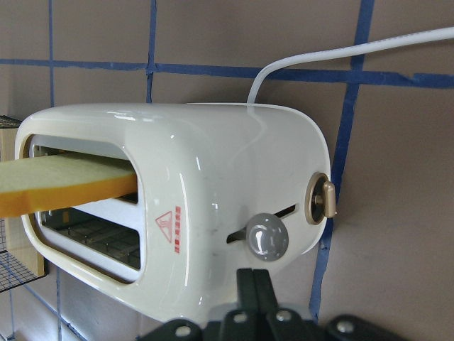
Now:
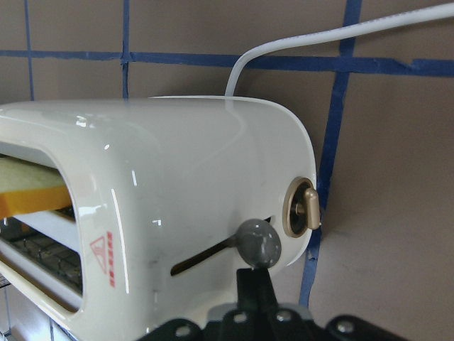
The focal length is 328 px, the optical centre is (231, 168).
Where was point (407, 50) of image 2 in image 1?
[409, 65]
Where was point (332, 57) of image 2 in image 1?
[344, 71]
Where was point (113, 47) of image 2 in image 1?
[138, 59]
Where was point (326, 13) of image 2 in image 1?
[339, 33]
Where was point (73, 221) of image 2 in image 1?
[135, 204]
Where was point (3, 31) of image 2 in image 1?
[25, 42]
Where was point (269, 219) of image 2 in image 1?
[294, 206]
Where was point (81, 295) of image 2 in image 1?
[137, 268]
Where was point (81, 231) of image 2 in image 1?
[146, 209]
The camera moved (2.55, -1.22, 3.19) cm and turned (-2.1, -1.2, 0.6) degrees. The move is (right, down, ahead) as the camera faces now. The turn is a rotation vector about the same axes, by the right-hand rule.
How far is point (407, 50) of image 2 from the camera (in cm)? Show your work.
Same point in image 1: (409, 65)
Lens distortion: small
Without the rotation = (409, 65) rotated by (2.1, 1.2, -0.6) degrees = (419, 48)
Parallax in x = 419 − 407 = 12 px
Pixels from centre = 419 − 231 = 188 px
Depth = (focal length × move right − pixels from centre × move ahead) / parallax = (328 × 2.55 − 188 × 3.19) / 12 = (836.4 − 599.72) / 12 = 236.68 / 12 = 19.7 cm
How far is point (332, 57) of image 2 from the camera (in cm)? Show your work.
Same point in image 1: (344, 71)
Lens distortion: small
Without the rotation = (344, 71) rotated by (2.1, 1.2, -0.6) degrees = (352, 56)
Parallax in x = 352 − 332 = 20 px
Pixels from centre = 352 − 231 = 121 px
Depth = (focal length × move right − pixels from centre × move ahead) / parallax = (328 × 2.55 − 121 × 3.19) / 20 = (836.4 − 385.99) / 20 = 450.41 / 20 = 22.5 cm
